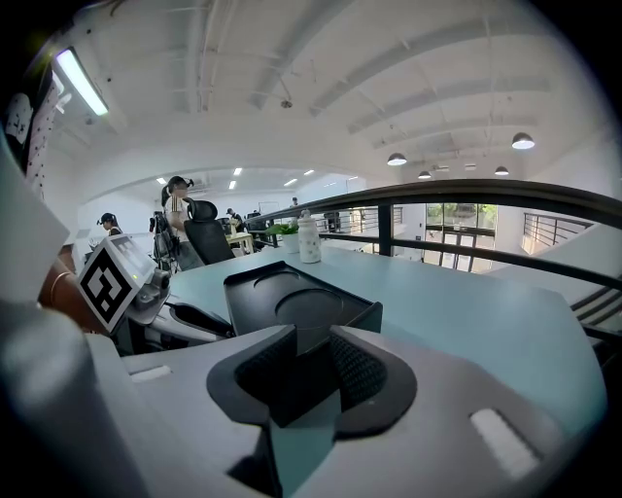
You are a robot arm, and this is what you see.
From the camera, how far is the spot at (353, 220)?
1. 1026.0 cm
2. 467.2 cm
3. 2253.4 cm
2

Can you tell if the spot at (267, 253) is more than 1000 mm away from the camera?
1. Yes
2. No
2

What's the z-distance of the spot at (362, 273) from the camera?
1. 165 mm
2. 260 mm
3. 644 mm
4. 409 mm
4

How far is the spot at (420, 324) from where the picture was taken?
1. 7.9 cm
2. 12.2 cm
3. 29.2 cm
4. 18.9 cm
4

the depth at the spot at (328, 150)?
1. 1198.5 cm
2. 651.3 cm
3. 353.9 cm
3

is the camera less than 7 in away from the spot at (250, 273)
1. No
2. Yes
1

